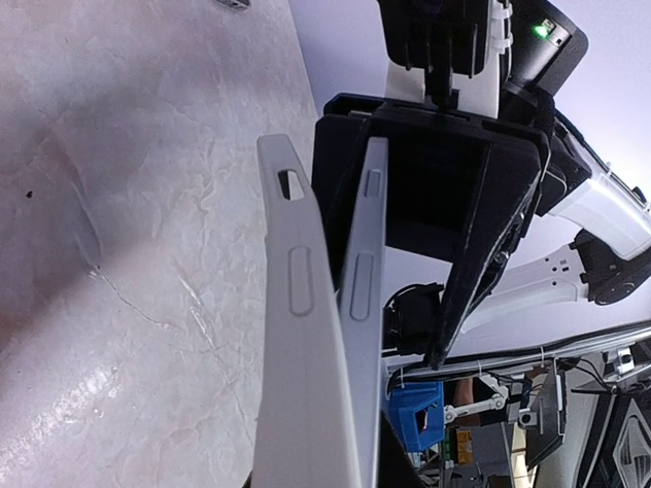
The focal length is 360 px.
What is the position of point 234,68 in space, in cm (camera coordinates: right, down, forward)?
(-8.7, -16.8, 31.4)

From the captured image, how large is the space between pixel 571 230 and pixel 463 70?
0.677 m

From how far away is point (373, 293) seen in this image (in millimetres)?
74

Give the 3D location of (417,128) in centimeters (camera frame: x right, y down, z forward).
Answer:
(3.4, -4.3, 12.8)

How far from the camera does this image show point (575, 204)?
0.871ft

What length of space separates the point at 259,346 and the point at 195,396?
0.091m

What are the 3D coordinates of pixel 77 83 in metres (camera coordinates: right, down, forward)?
(-0.125, -0.081, 0.142)

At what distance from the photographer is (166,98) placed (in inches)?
8.42

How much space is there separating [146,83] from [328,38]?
47.8 centimetres

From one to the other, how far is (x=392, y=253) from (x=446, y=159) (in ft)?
1.959

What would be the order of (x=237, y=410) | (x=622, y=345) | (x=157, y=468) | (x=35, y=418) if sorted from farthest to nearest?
(x=622, y=345) → (x=237, y=410) → (x=157, y=468) → (x=35, y=418)

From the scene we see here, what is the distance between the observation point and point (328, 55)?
0.586 metres

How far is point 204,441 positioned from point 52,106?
0.204 metres

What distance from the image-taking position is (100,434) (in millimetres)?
127

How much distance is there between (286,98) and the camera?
44.7cm

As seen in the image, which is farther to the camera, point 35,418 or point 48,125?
point 48,125

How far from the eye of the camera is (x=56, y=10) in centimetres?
12.2

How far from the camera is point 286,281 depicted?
0.213ft

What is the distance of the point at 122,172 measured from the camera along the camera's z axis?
6.74 inches

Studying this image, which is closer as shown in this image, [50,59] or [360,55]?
[50,59]

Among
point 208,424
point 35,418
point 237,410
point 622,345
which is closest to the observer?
point 35,418

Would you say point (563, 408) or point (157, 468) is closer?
point (157, 468)

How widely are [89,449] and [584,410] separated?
5.074m
